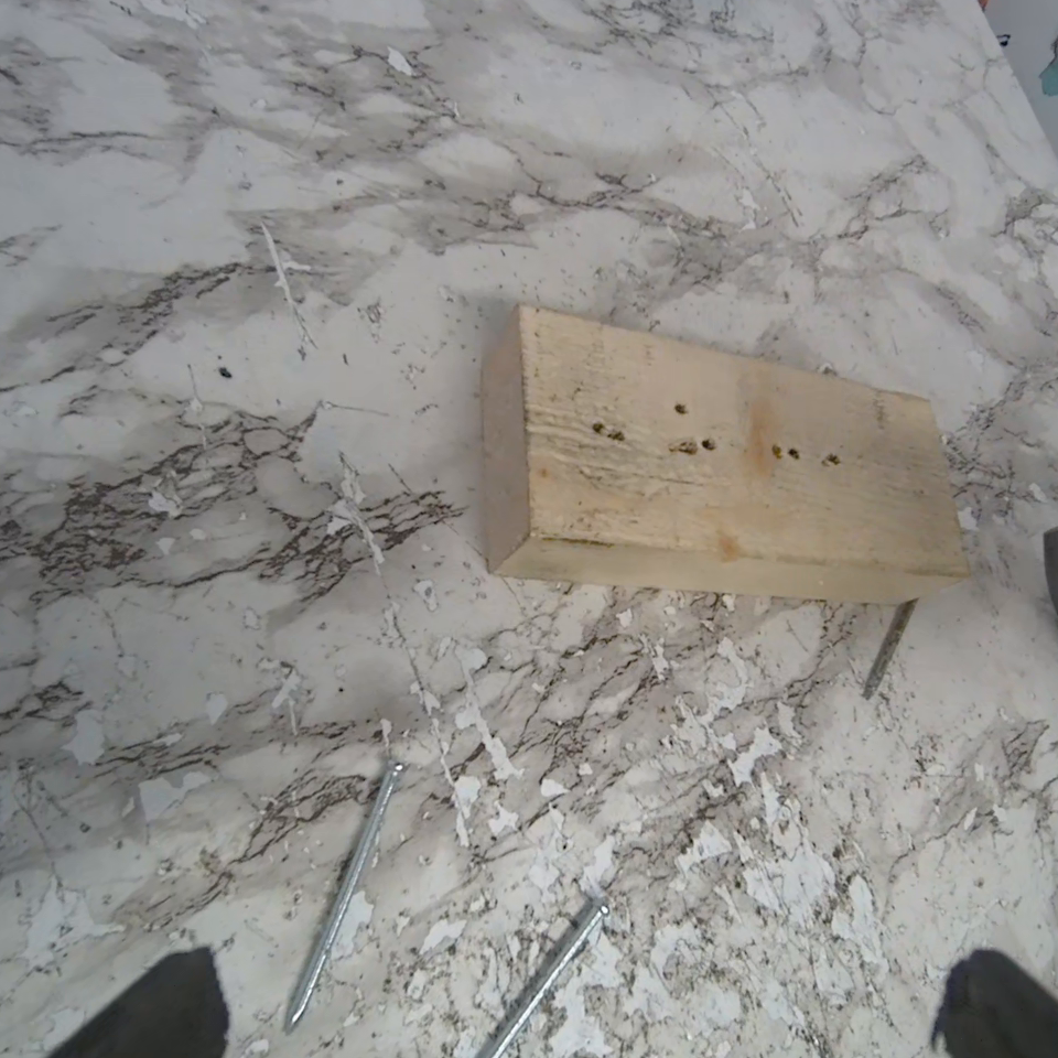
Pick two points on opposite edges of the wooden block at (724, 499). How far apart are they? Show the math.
True size ≈ 8.4 cm
Opposite edges: (718, 591), (734, 355)
Size in the image = √((734 − 718)² + (591 − 355)²) = 237 px
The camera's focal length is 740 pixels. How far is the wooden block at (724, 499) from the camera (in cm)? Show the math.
Depth = focal length × true size / size in the image = 740 × 8.4 / 237 = 26.2 cm
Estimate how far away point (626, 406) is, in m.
0.256
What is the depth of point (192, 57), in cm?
26.6
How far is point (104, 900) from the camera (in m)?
0.189
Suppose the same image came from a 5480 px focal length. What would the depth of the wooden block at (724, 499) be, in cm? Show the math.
Depth = focal length × true size / size in the image = 5480 × 8.4 / 237 = 194.2 cm
